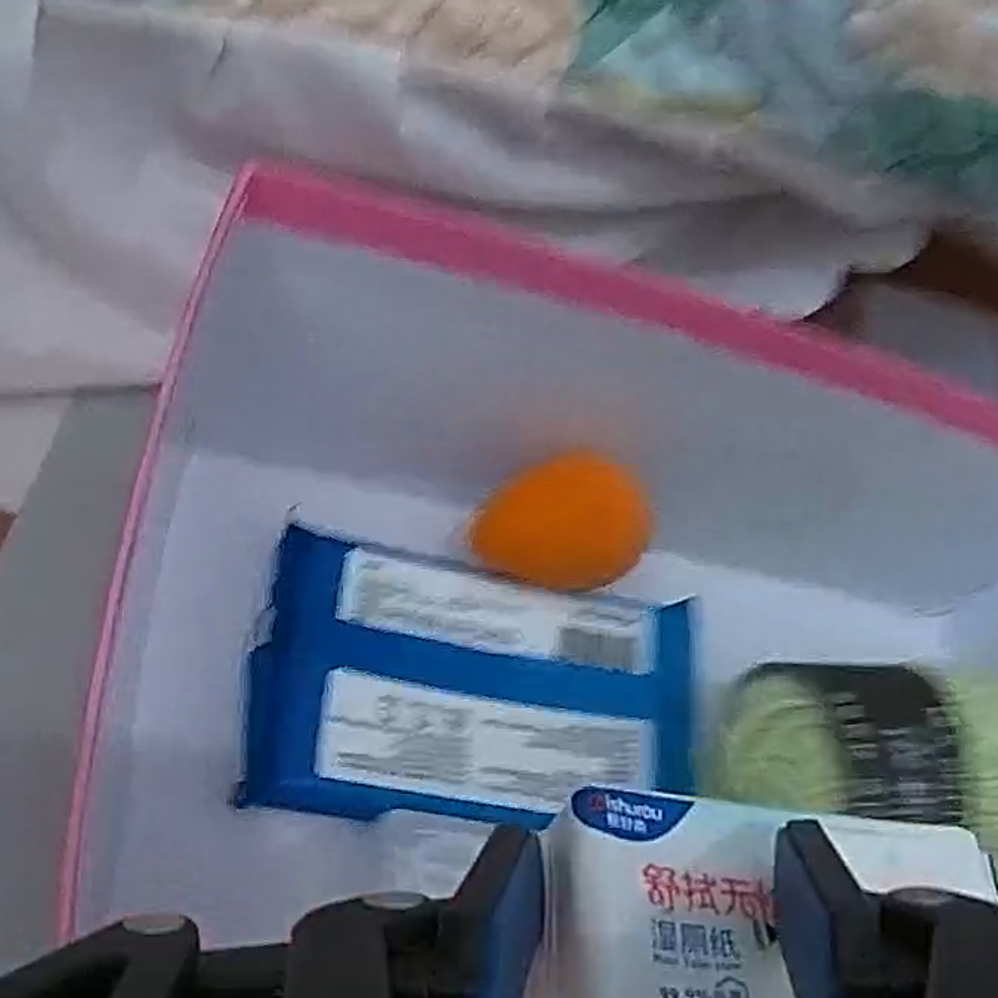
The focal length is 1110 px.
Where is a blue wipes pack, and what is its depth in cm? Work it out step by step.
Location: (404, 680)
Edges: (245, 662), (692, 712)
Apparent span = √((692 - 245)² + (712 - 662)²) = 450 px
True span ≈ 12.2 cm
Depth = focal length × true span / apparent span = 1110 × 12.2 / 450 = 30.1 cm
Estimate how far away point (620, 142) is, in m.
0.305
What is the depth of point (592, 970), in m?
0.139
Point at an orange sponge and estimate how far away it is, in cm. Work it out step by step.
Location: (568, 521)
Edges: (492, 496), (647, 544)
Apparent span = √((647 - 492)² + (544 - 496)²) = 162 px
True span ≈ 4.5 cm
Depth = focal length × true span / apparent span = 1110 × 4.5 / 162 = 30.8 cm
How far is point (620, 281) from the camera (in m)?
0.259
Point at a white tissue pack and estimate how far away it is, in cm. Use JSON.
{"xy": [658, 980], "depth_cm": 14.1}
